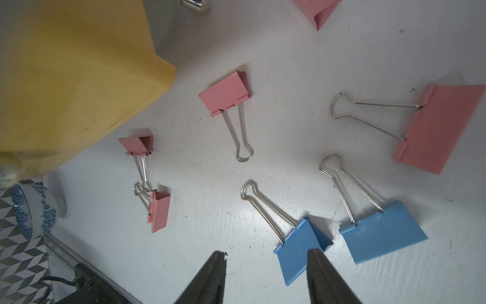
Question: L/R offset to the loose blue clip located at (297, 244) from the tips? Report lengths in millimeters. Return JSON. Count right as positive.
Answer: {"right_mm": 36}

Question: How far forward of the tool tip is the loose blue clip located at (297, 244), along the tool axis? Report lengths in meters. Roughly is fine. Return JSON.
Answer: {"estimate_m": 0.04}

